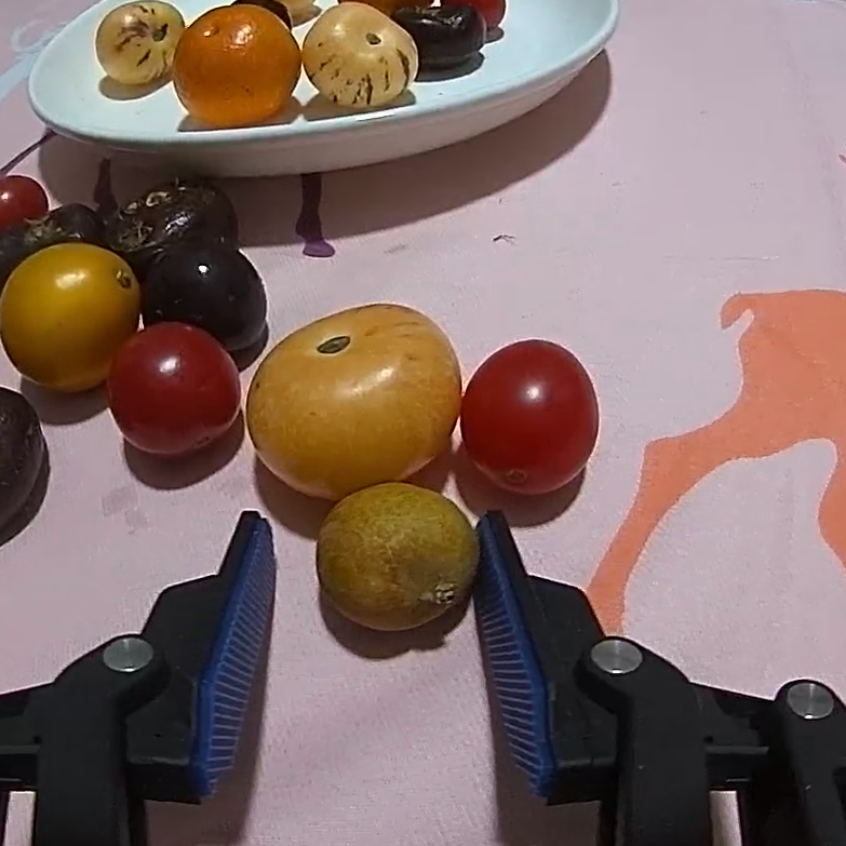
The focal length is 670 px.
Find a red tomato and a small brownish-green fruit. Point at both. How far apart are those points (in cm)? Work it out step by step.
Red tomato: pixel (528, 418), depth ≈ 12.2 cm
Small brownish-green fruit: pixel (395, 553), depth ≈ 10.8 cm
Difference across the image ≈ 3.3 cm
Depth difference = 12.2 − 10.8 = 1.4 cm
Straight-line distance = √(difference across the image² + depth difference²) = √(3.3² + 1.4²) = 3.6 cm
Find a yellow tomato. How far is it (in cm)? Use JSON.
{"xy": [69, 316], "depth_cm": 14.6}
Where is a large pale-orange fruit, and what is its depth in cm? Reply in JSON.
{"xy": [356, 400], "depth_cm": 12.2}
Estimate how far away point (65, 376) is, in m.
0.152
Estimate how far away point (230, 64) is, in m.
0.207
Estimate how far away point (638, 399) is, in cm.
14.8
